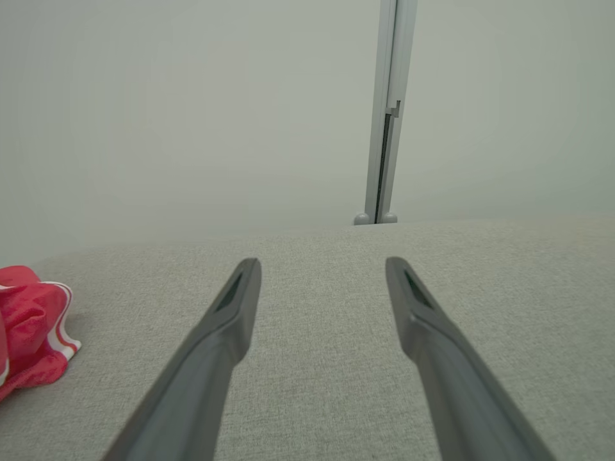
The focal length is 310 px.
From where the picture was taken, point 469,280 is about 0.31 m away.
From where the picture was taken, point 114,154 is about 0.69 m away.
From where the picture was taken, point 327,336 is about 0.25 m away.
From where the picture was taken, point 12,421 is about 0.20 m away.
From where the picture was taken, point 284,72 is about 0.64 m away.
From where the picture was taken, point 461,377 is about 0.06 m away.
